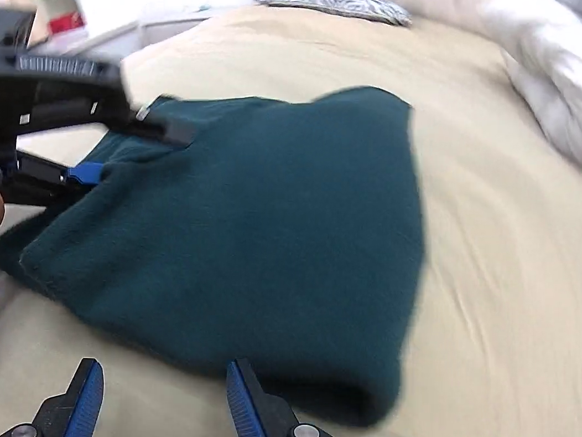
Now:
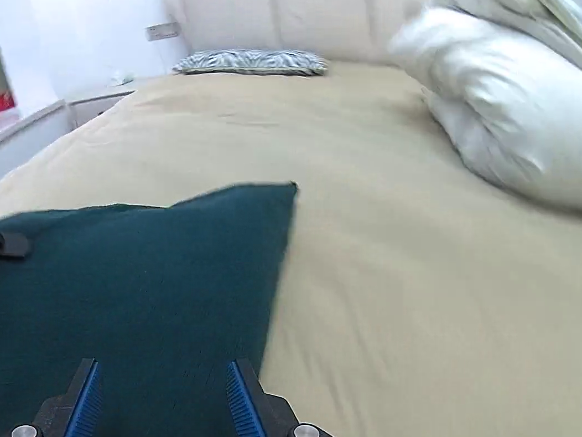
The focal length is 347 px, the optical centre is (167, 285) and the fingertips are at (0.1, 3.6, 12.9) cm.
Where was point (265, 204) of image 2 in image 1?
[394, 114]
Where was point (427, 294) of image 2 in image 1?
[524, 233]
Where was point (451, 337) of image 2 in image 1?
[545, 277]
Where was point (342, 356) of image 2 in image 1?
[461, 269]
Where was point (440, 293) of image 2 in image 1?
[534, 236]
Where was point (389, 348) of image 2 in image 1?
[499, 273]
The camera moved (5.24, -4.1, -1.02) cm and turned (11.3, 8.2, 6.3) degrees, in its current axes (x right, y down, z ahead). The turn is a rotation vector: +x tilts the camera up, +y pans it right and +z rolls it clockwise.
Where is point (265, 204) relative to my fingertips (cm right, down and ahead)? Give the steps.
Same point in image 1: (394, 114)
Lens distortion: too large to triangulate
Depth ≈ 29.5 cm
Right of the camera ≈ 8.8 cm
Down from the camera ≈ -7.2 cm
Offset = (right, down, depth) - fingertips = (8.8, -7.2, 29.5) - (0.1, 3.6, 12.9) = (8.7, -10.8, 16.6) cm
Between the fingers? no
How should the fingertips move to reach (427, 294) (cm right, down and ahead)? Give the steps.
Same point in image 1: (524, 233)
Lens distortion: too large to triangulate
Depth ≈ 22.2 cm
Right of the camera ≈ 21.0 cm
Down from the camera ≈ 0.7 cm
Offset = (right, down, depth) - fingertips = (21.0, 0.7, 22.2) - (0.1, 3.6, 12.9) = (20.9, -2.9, 9.3) cm
Between the fingers? no
